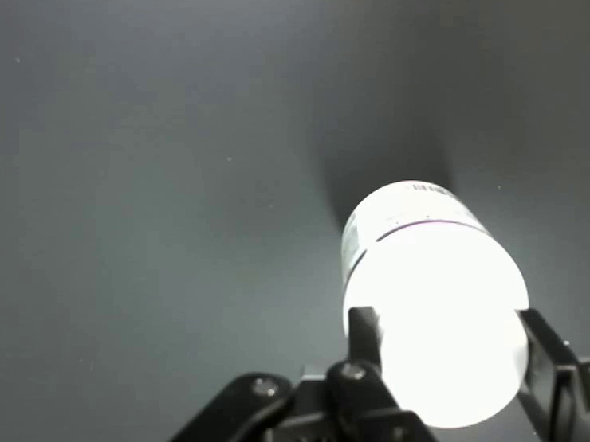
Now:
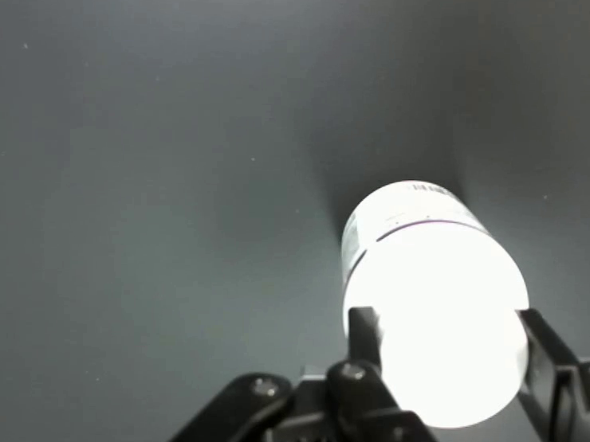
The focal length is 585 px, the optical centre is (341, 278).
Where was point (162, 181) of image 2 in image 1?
[164, 175]
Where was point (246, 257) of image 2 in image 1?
[244, 248]
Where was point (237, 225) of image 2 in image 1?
[235, 217]
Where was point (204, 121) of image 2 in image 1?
[204, 117]
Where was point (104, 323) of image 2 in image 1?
[107, 312]
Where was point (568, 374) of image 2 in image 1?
on the gripper
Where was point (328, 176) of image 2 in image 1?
[323, 170]
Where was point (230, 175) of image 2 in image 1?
[228, 169]
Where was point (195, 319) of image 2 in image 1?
[195, 308]
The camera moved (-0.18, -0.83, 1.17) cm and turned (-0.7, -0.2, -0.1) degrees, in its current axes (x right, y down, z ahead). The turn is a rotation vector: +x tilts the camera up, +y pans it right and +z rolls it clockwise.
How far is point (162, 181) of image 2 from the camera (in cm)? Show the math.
In image 1: (164, 175)
Lens distortion: small
With the camera's turn undone = (164, 175) rotated by (0.7, 0.2, 0.1) degrees = (166, 167)
Disparity in y = 167 - 181 = -14 px
Pixels from centre = 167 - 278 = -111 px
Depth = (focal length · move down - pixels from centre · move ahead) / disparity = (585 · (-0.83) - (-111) · 1.17) / (-14) = (-485.55 - (-129.87)) / (-14) = -355.68 / (-14) = 25.4 cm
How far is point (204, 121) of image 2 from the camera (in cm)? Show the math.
In image 1: (204, 117)
Lens distortion: small
With the camera's turn undone = (204, 117) rotated by (0.7, 0.2, 0.1) degrees = (206, 109)
Disparity in y = 109 - 121 = -12 px
Pixels from centre = 109 - 278 = -169 px
Depth = (focal length · move down - pixels from centre · move ahead) / disparity = (585 · (-0.83) - (-169) · 1.17) / (-12) = (-485.55 - (-197.73)) / (-12) = -287.82 / (-12) = 24.0 cm
